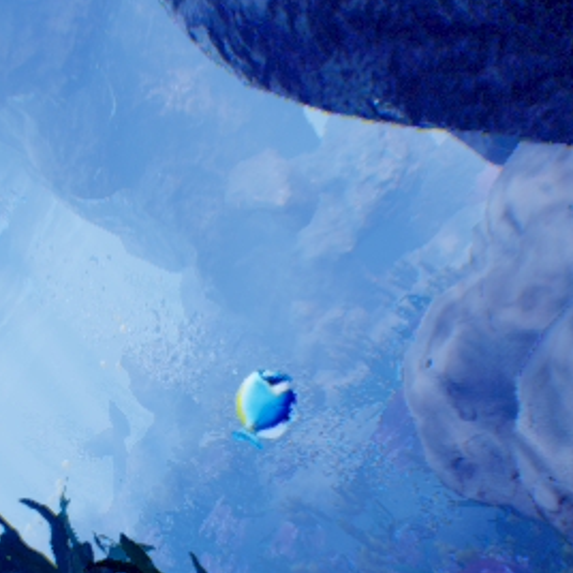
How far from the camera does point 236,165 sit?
22.0 m

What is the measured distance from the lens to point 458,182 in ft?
64.9

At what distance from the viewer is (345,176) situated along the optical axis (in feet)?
64.4

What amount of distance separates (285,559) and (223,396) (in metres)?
7.94

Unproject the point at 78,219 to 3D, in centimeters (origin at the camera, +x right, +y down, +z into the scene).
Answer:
(-1518, -481, 4974)

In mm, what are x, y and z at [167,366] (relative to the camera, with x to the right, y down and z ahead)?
(-4965, 3359, 28320)

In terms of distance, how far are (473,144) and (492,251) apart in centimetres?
156

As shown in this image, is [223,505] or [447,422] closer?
[447,422]

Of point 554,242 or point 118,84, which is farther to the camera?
point 118,84

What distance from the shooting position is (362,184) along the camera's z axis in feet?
63.2

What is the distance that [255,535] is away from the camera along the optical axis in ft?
50.0

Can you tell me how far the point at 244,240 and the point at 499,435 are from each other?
15.6 metres

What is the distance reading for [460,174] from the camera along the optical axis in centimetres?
1979

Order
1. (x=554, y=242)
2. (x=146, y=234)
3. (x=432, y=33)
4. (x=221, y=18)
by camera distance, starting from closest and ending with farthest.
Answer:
(x=432, y=33)
(x=221, y=18)
(x=554, y=242)
(x=146, y=234)

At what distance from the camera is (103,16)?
54.9 ft

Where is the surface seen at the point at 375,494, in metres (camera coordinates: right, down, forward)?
(1.68, 4.05, 13.31)

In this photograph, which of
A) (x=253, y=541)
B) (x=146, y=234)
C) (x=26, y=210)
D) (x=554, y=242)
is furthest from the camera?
(x=26, y=210)

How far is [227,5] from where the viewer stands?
195 inches

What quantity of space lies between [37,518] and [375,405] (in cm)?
2247

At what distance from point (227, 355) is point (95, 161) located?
8.03 meters

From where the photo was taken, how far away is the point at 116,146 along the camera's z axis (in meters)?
19.6

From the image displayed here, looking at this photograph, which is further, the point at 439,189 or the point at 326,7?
the point at 439,189

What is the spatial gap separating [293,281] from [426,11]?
16181mm
